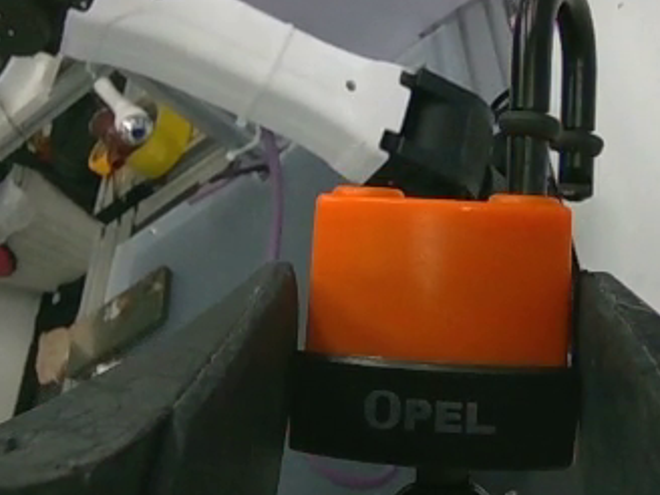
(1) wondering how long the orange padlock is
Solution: 41 millimetres
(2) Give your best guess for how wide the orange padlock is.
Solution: 25 millimetres
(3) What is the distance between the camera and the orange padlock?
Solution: 136 millimetres
